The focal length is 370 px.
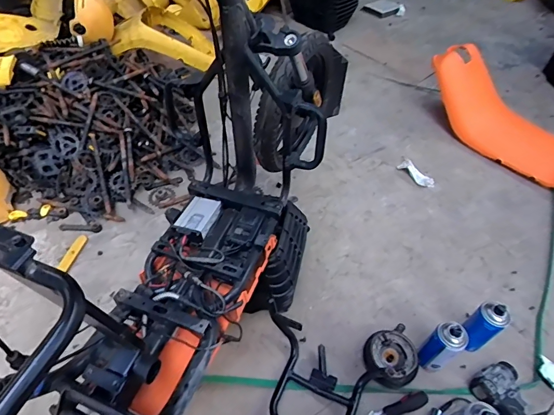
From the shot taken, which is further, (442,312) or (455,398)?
(442,312)

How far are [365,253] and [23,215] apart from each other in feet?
3.474

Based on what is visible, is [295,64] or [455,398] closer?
[295,64]

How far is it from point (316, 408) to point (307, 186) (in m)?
0.688

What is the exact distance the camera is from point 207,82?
0.726 m

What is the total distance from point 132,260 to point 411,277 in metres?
0.813

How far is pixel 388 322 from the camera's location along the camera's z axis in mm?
995

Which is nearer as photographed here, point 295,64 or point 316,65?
point 295,64

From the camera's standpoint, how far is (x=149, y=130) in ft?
4.364

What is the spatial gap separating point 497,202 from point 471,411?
79.9 cm

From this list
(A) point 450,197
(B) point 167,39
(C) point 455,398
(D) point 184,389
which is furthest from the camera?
(B) point 167,39

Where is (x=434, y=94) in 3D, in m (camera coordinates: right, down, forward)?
(0.738, -0.531, 1.728)

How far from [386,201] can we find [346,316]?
1.567 ft

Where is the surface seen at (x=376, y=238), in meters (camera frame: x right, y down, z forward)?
(0.313, 0.099, 1.161)

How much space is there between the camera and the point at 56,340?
30.6cm

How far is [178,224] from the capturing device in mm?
801

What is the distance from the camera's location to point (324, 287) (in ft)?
3.413

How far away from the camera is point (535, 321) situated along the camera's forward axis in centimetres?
100.2

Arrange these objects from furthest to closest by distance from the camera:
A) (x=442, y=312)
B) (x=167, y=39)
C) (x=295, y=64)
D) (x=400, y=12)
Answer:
(x=400, y=12)
(x=167, y=39)
(x=442, y=312)
(x=295, y=64)

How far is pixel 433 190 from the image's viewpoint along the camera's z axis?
52.20 inches

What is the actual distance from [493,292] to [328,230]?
49.9 cm

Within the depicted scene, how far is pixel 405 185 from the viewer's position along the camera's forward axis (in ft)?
4.329

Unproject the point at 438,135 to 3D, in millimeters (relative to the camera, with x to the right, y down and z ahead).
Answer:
(677, -304, 1549)
